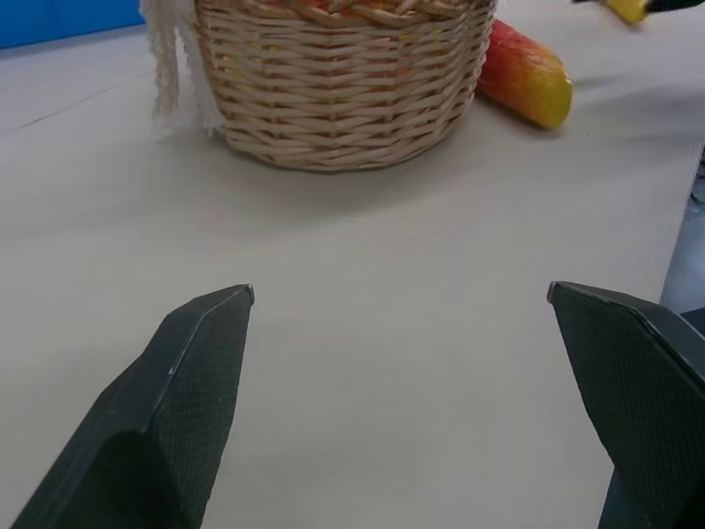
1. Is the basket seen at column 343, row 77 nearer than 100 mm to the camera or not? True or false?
false
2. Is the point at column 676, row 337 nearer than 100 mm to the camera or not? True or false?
true
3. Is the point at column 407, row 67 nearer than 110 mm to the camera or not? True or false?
false
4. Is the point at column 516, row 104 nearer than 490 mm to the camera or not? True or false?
true
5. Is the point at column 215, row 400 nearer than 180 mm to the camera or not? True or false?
true
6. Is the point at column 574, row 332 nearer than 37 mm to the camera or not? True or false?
false
